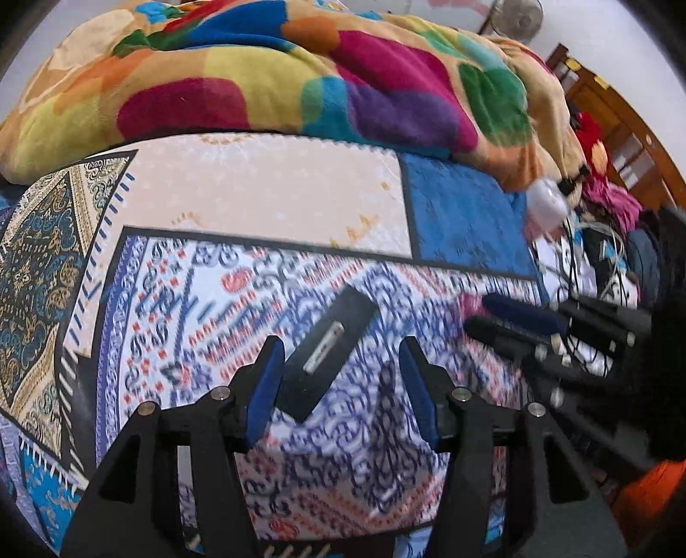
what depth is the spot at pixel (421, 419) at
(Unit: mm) 71 millimetres.
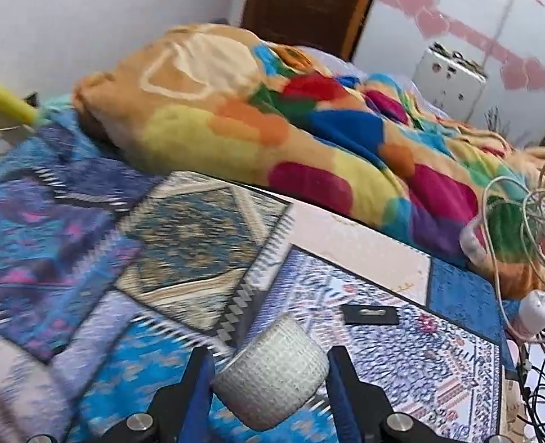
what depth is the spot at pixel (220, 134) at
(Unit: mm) 546 millimetres.
